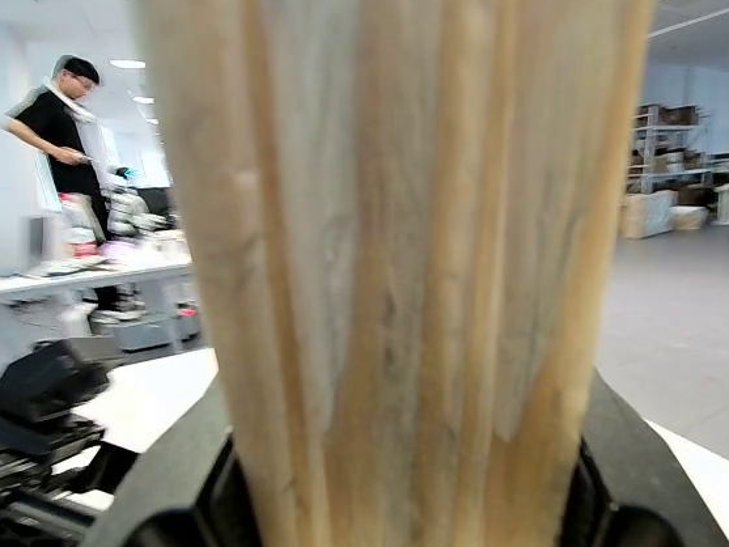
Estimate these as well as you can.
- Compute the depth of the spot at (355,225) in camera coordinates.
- 5.9 centimeters
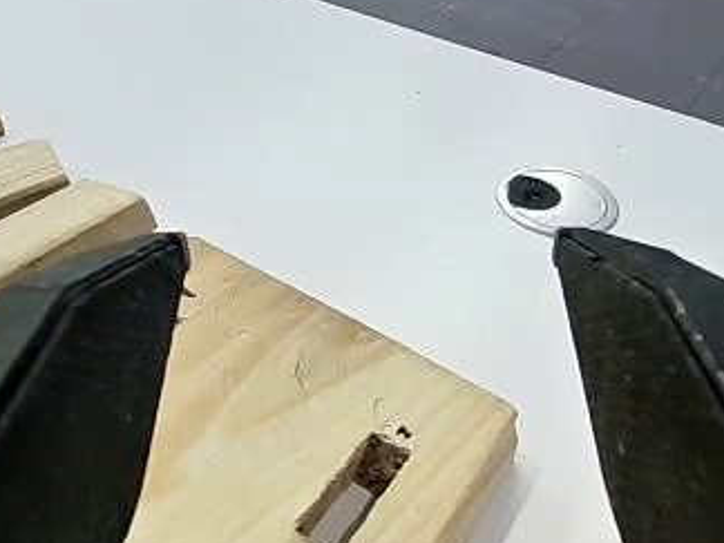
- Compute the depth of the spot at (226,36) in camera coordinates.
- 45.7 centimeters
